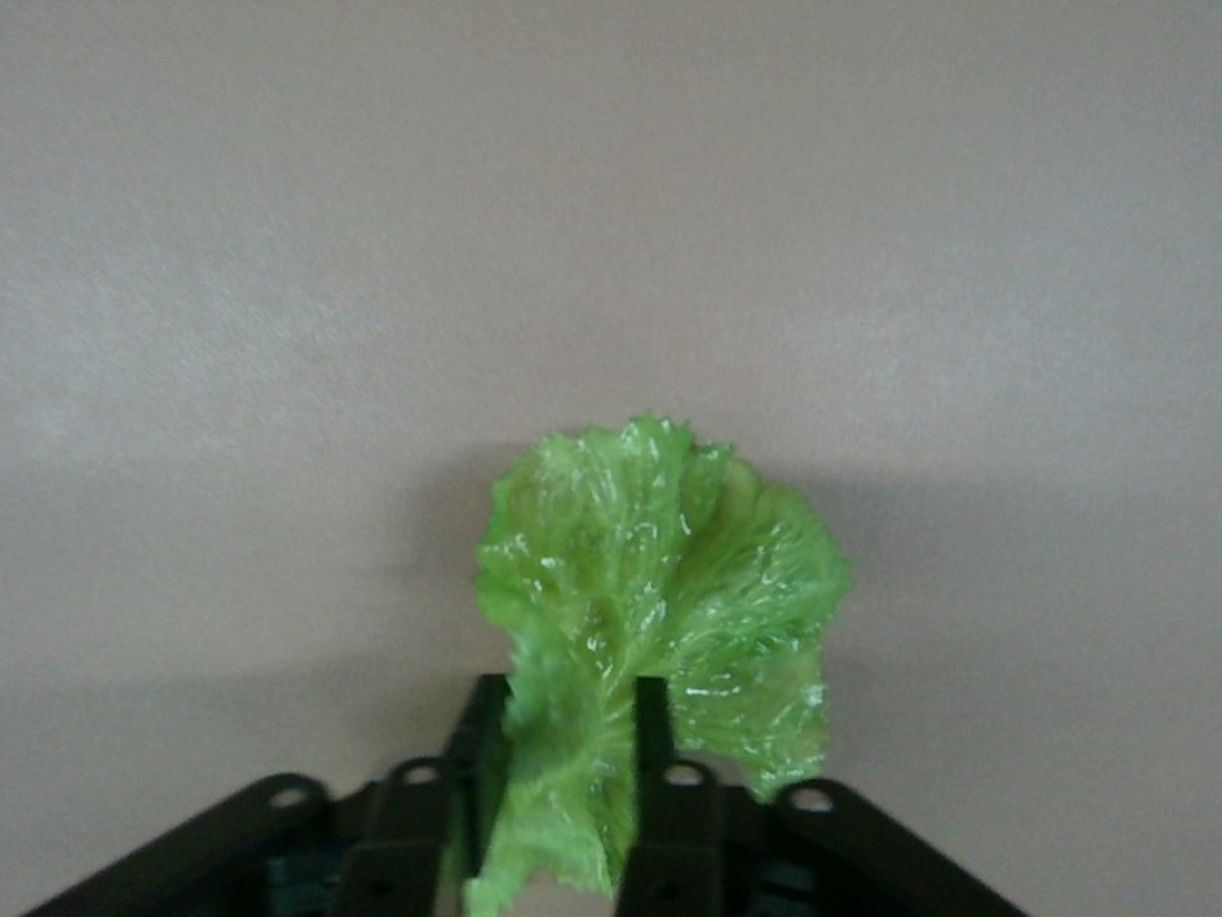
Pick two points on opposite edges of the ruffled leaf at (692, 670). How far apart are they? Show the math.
Real size ~ 7.4 cm
Edges: (512, 663), (821, 676)
Size in pixels = sqrt((821 - 512)**2 + (676 - 663)**2) = 309 px
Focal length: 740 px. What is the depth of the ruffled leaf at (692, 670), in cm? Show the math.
Distance = focal length * real size / size in pixels = 740 * 7.4 / 309 = 17.7 cm
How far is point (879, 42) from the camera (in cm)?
20.6
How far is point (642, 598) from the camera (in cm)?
16.2
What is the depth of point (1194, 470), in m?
0.228
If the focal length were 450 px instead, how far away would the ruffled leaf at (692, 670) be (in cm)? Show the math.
Distance = focal length * real size / size in pixels = 450 * 7.4 / 309 = 10.8 cm
